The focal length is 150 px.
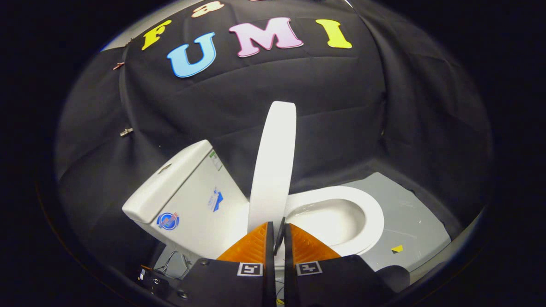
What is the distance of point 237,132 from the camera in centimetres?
86.9

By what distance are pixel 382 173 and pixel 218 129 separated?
1.254 m

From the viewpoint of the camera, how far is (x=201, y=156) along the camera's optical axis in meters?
0.439

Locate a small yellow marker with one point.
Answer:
[397, 248]

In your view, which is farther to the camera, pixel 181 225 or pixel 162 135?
pixel 162 135

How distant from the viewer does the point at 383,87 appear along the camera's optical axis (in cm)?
72.3

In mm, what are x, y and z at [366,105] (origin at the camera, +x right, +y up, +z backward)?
(621, 377, -806)

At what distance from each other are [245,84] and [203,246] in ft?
2.740

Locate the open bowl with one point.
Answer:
(333, 222)

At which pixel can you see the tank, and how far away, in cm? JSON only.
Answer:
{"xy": [190, 196], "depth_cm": 33.5}

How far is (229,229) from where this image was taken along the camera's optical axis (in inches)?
17.18

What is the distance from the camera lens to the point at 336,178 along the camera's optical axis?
1.062 meters

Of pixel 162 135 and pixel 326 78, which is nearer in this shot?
pixel 326 78

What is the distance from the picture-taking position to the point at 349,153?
99.8 cm

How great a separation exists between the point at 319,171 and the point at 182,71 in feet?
4.005

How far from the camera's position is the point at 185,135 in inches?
33.24

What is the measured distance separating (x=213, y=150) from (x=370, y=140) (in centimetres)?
105.6

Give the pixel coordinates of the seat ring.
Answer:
(370,215)

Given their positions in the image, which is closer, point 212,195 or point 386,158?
point 212,195

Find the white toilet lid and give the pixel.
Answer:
(273, 164)

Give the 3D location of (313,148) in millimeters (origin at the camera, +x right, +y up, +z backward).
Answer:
(267, 39, -952)

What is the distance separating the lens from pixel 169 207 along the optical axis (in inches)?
10.03
